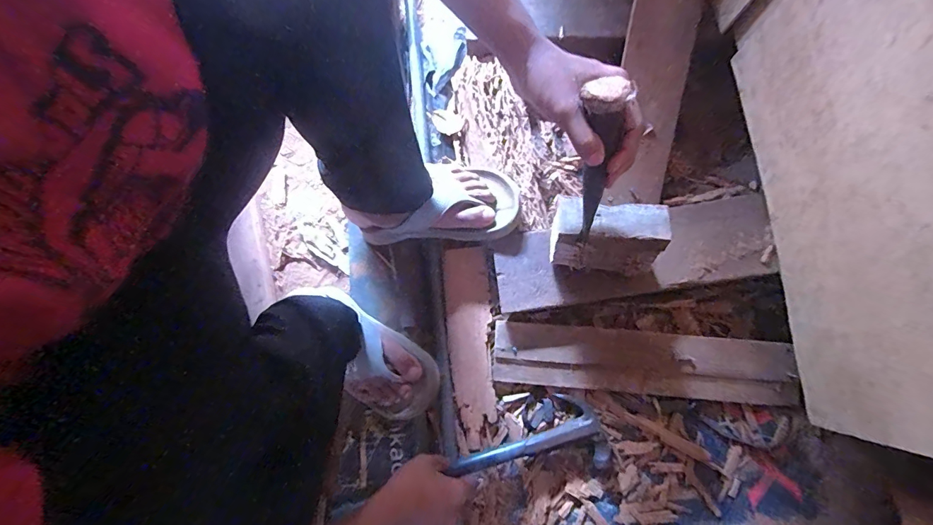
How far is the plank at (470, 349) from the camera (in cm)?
64.4
